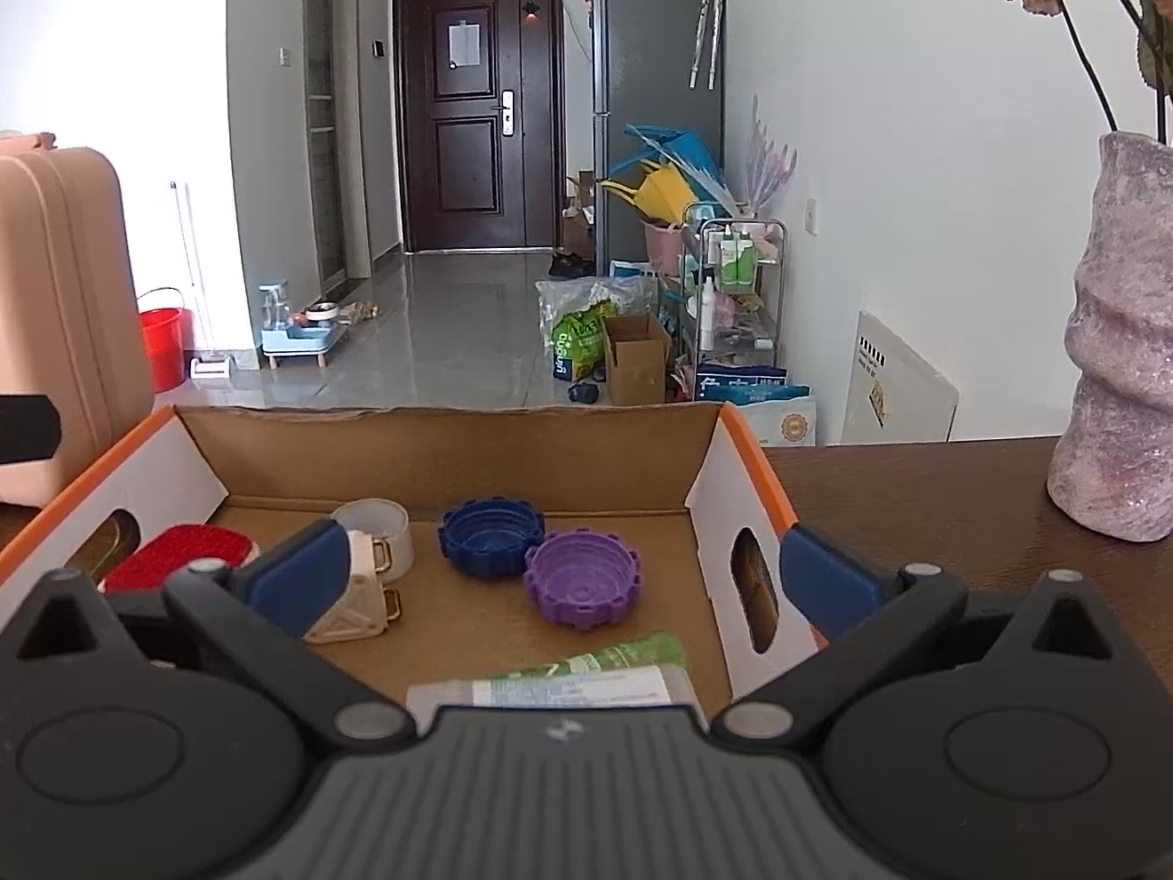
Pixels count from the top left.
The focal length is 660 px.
1. Test: the dark blue ridged plastic cap at [490, 536] width greater than 35 mm?
Yes
2. How far away from the viewer does the dark blue ridged plastic cap at [490, 536] sit? A rough figure will do.
324 mm
3. Give the depth of the purple ridged plastic cap at [581, 577] relative to the camera. A rough figure will do.
291 mm
